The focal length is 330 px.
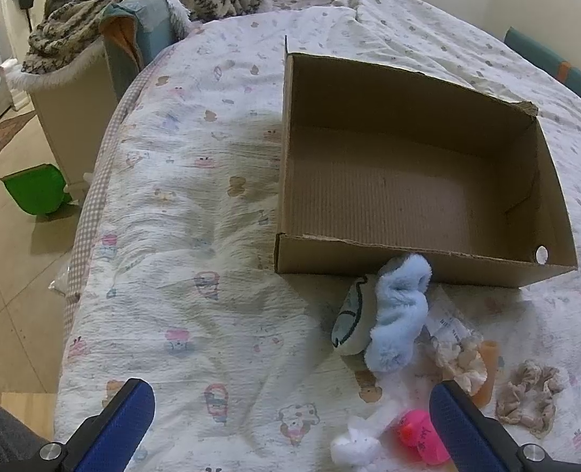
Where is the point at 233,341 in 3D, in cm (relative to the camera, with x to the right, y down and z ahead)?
(-4.3, 8.0, 23.9)

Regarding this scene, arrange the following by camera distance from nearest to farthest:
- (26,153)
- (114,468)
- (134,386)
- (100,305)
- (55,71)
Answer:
1. (114,468)
2. (134,386)
3. (100,305)
4. (55,71)
5. (26,153)

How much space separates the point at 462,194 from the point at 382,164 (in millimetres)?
104

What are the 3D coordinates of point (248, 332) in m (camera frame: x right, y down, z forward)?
(-0.033, 0.074, 0.244)

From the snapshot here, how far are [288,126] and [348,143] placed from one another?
13.9 cm

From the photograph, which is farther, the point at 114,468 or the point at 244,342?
the point at 244,342

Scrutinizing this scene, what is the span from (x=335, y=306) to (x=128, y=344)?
172 mm

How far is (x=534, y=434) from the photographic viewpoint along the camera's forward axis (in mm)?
175

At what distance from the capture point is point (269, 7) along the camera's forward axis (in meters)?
0.919

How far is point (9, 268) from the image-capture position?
33.53 inches

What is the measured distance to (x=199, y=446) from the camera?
0.609 feet

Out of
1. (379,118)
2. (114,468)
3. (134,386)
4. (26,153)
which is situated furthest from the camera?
(26,153)

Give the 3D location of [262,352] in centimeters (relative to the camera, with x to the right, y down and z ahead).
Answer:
(-2.1, 8.7, 23.4)

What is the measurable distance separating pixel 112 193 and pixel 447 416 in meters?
0.374

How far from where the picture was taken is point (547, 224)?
0.272 m

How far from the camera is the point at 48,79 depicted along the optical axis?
58.5 centimetres

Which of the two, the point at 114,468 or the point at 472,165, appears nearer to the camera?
the point at 114,468

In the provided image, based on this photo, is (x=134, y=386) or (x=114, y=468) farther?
(x=134, y=386)

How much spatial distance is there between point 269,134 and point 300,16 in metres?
0.704

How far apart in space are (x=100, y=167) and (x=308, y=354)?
0.363m

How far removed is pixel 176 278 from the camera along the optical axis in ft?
0.870

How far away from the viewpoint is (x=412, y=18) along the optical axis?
3.593 feet

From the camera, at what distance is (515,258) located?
0.319m
